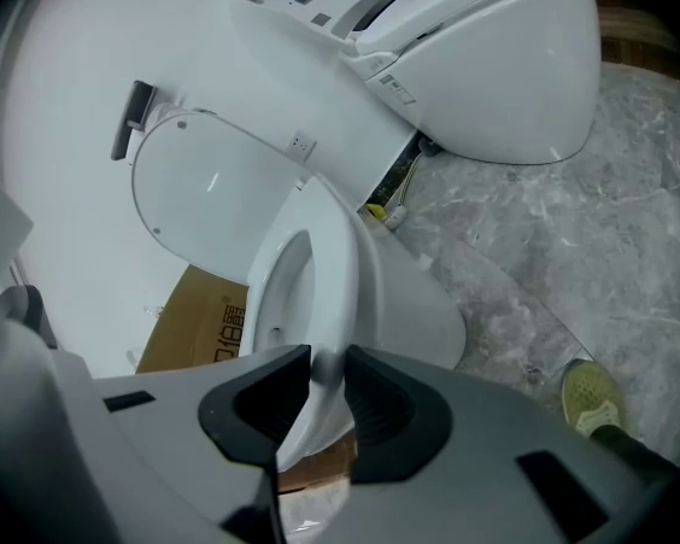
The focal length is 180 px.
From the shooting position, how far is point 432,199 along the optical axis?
57.1cm

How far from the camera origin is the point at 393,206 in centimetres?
73.0

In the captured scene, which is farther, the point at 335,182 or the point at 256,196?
the point at 335,182

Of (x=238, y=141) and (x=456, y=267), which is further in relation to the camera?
(x=456, y=267)

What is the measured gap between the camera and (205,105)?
37.0 centimetres

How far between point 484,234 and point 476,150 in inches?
10.06

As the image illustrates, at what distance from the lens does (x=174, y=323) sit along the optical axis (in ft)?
1.317

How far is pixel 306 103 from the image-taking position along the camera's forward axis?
46.7 cm

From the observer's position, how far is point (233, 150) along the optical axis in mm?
278

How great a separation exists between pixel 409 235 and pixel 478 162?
339mm

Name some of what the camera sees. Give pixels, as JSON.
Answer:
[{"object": "white oval toilet seat", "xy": [334, 240]}]

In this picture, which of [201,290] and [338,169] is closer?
[201,290]

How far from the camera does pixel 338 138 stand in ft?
1.860

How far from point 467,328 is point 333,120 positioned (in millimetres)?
760

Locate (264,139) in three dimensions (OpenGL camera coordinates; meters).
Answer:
(-0.258, 0.455, -0.506)

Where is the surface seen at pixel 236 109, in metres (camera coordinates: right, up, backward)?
(-0.338, 0.533, -0.415)

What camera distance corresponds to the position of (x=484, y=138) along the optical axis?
0.324 m

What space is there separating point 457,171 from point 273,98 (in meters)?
0.670
